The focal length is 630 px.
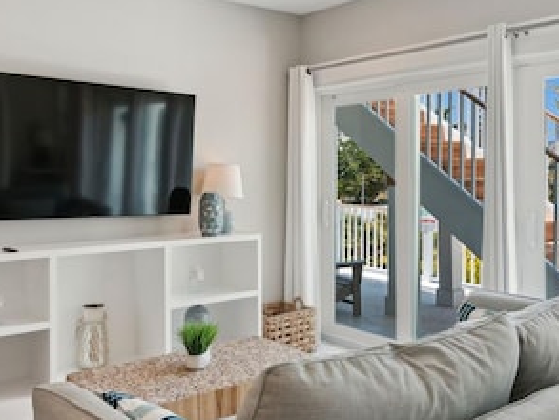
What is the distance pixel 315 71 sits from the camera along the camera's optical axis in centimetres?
475

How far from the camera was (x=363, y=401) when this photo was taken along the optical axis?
4.03 feet

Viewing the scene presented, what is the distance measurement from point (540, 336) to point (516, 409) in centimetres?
30

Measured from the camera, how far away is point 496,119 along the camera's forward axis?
139 inches

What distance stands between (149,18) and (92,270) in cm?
172

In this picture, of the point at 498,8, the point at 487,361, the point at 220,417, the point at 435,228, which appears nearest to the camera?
the point at 487,361

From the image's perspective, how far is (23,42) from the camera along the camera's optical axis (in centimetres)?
365

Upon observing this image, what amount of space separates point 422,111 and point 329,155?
2.92 feet

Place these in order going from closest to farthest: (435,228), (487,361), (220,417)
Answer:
(487,361), (220,417), (435,228)

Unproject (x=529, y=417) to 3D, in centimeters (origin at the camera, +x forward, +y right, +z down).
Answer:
(142, 55, 45)

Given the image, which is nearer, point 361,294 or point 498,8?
point 498,8

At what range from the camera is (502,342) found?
155 centimetres

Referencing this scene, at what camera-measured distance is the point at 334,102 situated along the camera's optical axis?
190 inches

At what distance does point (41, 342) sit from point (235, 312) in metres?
1.35

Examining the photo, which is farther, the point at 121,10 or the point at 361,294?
the point at 361,294

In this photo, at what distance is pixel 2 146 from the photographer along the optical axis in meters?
3.48

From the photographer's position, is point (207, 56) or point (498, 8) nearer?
point (498, 8)

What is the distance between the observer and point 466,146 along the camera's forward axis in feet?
13.4

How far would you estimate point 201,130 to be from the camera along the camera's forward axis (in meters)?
4.45

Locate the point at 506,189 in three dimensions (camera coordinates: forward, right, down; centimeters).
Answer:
(352, 126, -12)

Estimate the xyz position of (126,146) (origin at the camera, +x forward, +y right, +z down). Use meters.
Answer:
(3.98, -0.98, -0.42)

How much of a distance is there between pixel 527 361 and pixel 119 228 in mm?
2999

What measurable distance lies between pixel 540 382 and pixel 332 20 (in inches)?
141
